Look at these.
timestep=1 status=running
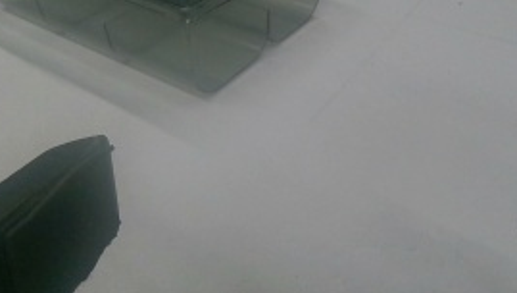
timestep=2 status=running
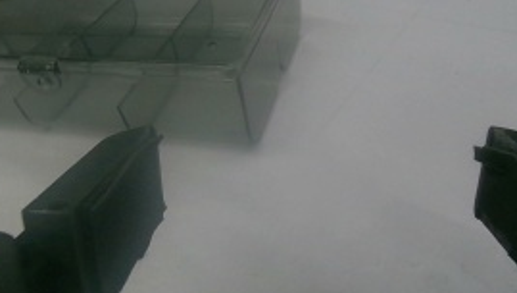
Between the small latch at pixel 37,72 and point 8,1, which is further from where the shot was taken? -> Point 8,1
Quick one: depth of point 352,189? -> 174mm
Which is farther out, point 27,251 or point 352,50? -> Point 352,50
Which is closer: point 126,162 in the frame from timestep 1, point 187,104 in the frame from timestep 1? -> Point 126,162 in the frame from timestep 1
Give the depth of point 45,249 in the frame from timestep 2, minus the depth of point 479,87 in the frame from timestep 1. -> -152mm
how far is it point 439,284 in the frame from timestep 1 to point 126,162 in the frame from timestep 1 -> 129mm
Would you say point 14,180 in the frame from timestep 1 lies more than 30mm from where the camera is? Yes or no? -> Yes
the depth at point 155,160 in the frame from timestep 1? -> 180mm
